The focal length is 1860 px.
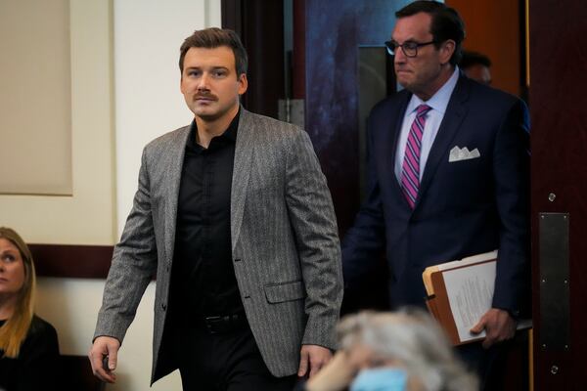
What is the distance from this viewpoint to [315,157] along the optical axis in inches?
230

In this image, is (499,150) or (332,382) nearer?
(332,382)

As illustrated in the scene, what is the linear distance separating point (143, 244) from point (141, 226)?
7cm

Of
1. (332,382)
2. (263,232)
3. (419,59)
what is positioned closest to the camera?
(332,382)

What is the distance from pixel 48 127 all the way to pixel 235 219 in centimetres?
289

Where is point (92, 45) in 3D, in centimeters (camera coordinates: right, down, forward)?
(-86, -64, 797)

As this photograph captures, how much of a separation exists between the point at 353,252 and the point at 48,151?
5.97 ft

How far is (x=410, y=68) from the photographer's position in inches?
267

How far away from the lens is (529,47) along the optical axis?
20.4ft

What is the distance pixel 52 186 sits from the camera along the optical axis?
8297 millimetres

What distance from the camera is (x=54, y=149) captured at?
829cm

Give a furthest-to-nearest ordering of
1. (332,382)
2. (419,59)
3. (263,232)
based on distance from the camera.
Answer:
(419,59) → (263,232) → (332,382)

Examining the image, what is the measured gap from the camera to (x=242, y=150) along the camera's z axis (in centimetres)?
573

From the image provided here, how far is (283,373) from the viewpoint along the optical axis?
18.4ft

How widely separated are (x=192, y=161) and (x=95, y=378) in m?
2.42

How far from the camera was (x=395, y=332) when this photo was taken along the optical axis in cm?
198

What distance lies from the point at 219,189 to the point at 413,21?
145 cm

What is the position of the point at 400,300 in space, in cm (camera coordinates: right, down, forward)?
(39, 38, 671)

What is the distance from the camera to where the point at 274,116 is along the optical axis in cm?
802

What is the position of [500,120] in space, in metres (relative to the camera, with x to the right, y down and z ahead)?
(0.72, -0.26, 6.48)

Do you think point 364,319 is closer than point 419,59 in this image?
Yes

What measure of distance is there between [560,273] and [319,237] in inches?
40.2

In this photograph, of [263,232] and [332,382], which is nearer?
[332,382]
